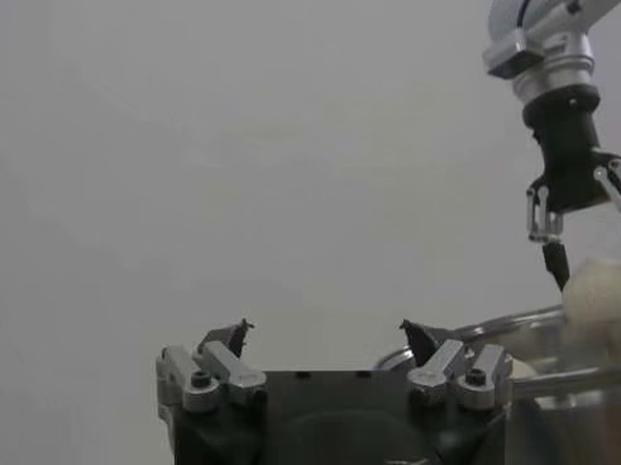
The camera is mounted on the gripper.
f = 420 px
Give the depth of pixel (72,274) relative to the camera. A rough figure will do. 25 in.
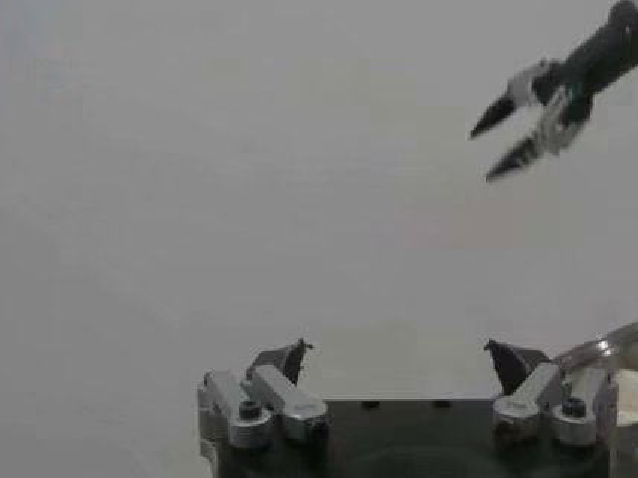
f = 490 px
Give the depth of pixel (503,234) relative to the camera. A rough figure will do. 27 in.
